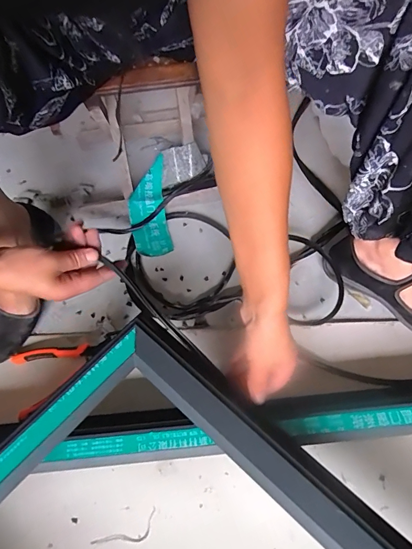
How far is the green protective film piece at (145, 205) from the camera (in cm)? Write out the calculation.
Opposite edges: (157, 156), (168, 253)
True size ≈ 18.0 cm
Size in the image = √((168 − 157)² + (253 − 156)²) = 98 px
Focal length ≈ 370 px
Depth = focal length × true size ÷ size in the image = 370 × 18.0 ÷ 98 = 68.0 cm
